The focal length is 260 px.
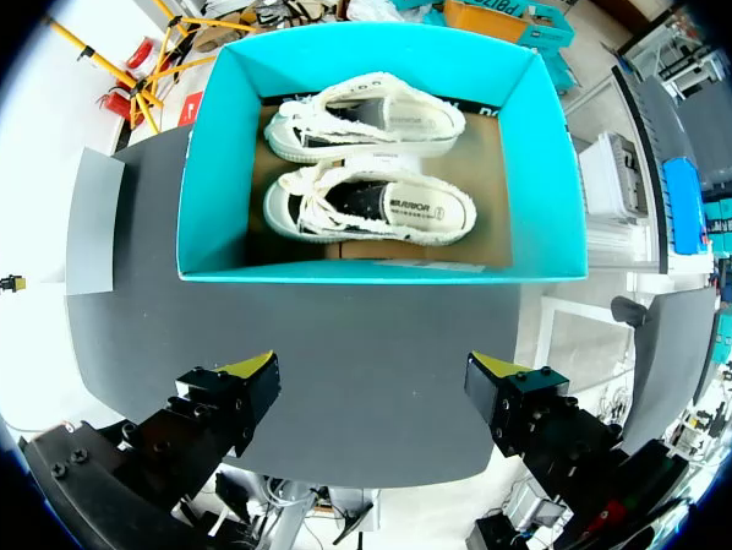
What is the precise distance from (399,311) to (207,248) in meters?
0.256

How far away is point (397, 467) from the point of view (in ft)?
1.189

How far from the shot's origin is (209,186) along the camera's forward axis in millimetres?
238

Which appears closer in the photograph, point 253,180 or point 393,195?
point 393,195

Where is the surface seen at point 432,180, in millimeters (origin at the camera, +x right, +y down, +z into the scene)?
(76, -108, 275)

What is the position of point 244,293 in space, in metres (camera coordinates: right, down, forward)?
(-0.182, 0.028, 0.355)

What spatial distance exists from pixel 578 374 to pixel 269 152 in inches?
39.80

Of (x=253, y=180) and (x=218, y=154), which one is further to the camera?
(x=253, y=180)

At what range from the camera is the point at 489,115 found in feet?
1.049

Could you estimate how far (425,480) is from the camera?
0.364m

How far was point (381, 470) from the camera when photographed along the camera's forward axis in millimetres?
363

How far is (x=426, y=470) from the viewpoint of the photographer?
36.3 cm

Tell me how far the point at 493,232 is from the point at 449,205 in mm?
86

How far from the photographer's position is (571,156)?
0.607 ft

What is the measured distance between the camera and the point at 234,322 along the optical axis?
0.358 meters

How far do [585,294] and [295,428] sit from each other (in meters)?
0.903

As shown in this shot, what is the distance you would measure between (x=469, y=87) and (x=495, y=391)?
1.230ft

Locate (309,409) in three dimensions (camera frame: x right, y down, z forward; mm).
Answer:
(-90, 211, 359)

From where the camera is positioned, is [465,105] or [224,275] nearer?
[224,275]

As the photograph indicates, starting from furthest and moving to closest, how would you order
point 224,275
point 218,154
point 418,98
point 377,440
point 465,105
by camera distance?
point 377,440 → point 465,105 → point 418,98 → point 218,154 → point 224,275

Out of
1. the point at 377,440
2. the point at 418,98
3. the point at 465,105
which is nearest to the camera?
the point at 418,98

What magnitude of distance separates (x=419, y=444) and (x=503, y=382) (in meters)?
0.373

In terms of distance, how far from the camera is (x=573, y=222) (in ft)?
0.657
